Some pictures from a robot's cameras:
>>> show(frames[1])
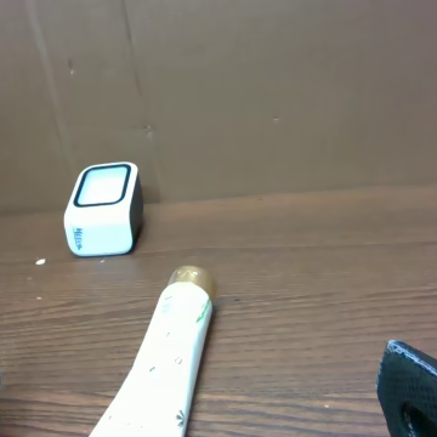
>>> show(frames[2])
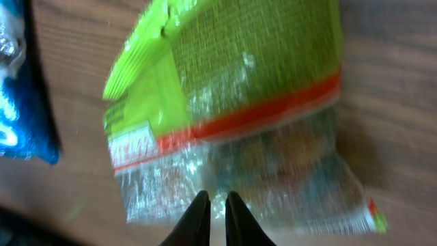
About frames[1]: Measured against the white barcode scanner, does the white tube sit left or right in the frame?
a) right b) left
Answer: a
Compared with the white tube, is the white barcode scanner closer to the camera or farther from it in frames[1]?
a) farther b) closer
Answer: a
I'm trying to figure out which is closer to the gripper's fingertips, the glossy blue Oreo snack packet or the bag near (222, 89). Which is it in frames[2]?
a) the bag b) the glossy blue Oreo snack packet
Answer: a
